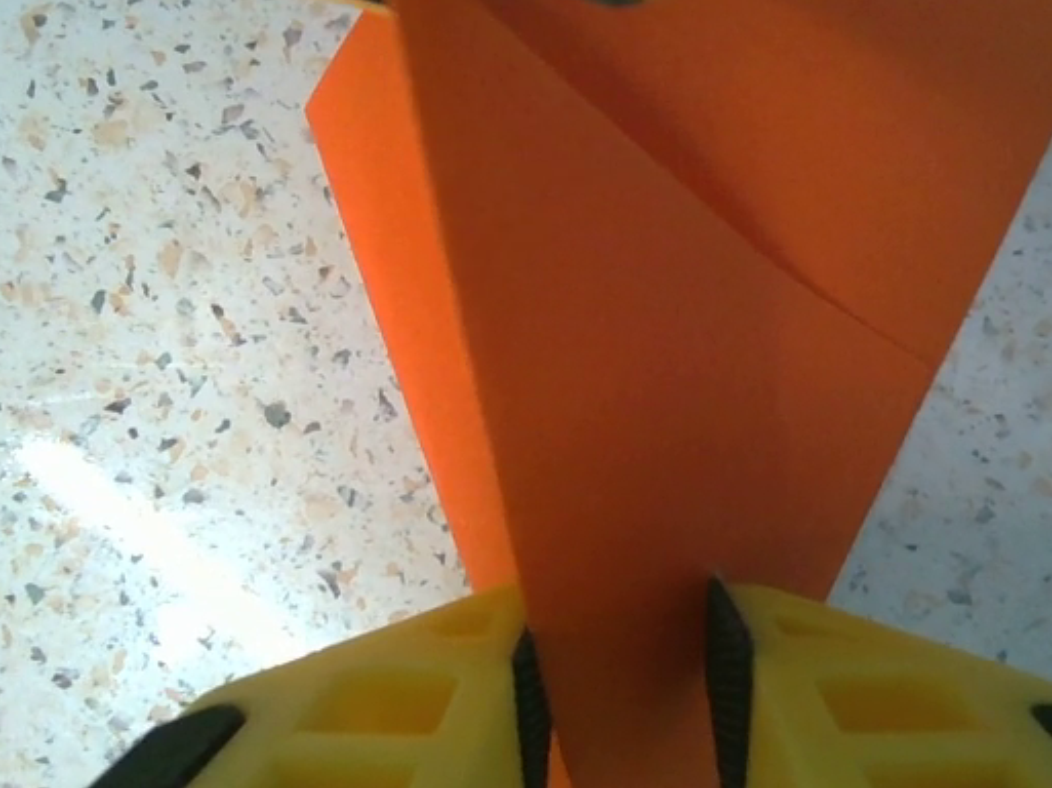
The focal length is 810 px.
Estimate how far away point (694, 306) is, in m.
0.102
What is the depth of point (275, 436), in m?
0.113
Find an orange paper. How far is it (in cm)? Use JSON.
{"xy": [673, 239], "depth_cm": 10.1}
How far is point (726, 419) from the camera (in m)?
0.104
